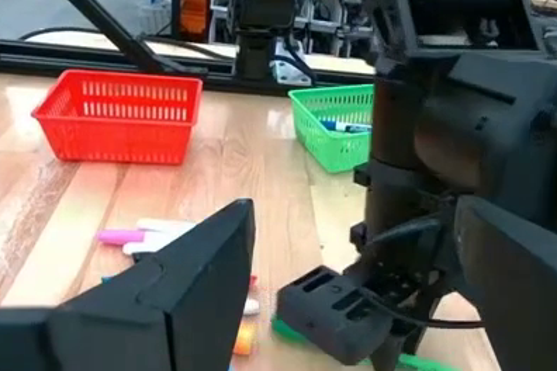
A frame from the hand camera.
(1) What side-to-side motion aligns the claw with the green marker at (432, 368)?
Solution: Right 2.9 inches
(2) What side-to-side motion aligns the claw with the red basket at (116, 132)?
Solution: Left 7.8 inches
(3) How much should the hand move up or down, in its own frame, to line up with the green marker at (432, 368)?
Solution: Down 7.9 inches
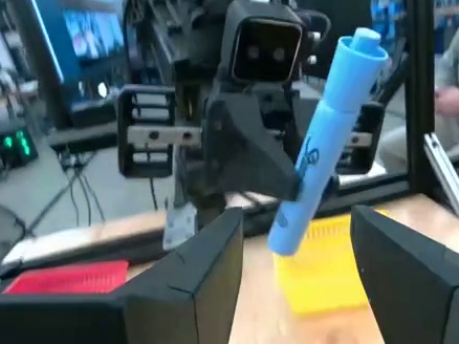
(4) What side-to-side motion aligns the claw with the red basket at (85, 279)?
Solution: Left 9.7 inches
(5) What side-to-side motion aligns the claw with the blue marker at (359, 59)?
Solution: Right 0.9 inches
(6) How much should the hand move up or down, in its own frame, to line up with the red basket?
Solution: Down 9.8 inches
